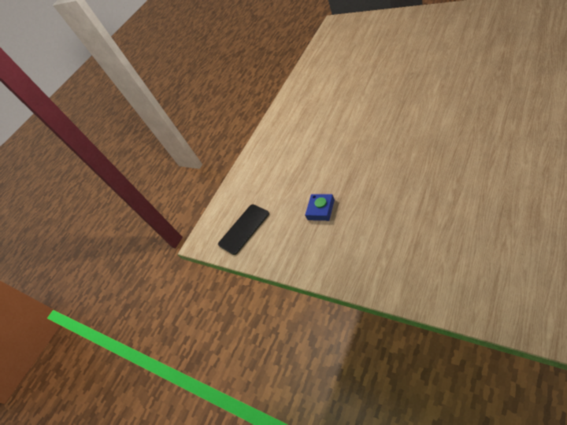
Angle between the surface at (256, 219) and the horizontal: 1 deg
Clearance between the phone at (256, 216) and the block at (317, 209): 4.7 inches
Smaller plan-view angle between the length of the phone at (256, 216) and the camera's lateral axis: 51 deg
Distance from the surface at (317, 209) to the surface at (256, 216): 7.4 inches
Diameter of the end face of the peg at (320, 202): 1.2 inches
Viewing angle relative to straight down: 43 deg
